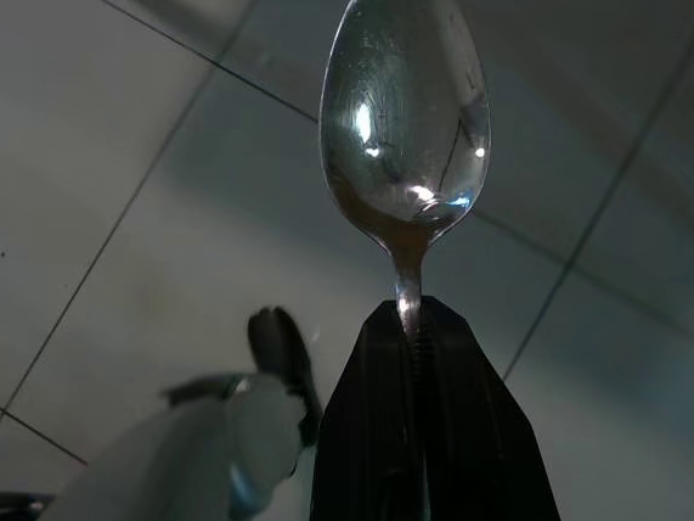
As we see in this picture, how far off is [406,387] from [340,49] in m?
0.084

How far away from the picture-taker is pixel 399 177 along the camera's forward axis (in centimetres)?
11.6

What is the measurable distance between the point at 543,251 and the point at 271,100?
446 mm

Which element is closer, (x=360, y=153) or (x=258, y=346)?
(x=360, y=153)

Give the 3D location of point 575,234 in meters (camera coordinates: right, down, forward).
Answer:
(0.314, -0.036, 0.670)

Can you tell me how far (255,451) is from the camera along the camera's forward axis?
1.144 ft

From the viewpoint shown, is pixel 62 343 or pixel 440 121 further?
pixel 62 343

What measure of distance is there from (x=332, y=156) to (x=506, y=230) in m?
0.597

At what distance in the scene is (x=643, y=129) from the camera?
2.274 feet

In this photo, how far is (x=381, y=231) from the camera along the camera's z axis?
0.118 meters

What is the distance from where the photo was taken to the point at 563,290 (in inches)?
26.12

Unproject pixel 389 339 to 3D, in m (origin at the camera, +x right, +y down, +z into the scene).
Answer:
(0.007, 0.013, 0.084)

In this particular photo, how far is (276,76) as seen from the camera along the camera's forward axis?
734mm

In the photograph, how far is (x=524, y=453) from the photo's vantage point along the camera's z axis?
2.63 inches

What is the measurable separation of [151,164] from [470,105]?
0.726 meters

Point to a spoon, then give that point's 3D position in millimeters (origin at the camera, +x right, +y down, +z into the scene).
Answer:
(404, 106), at (13, -36, 115)

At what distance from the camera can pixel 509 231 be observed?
675 millimetres
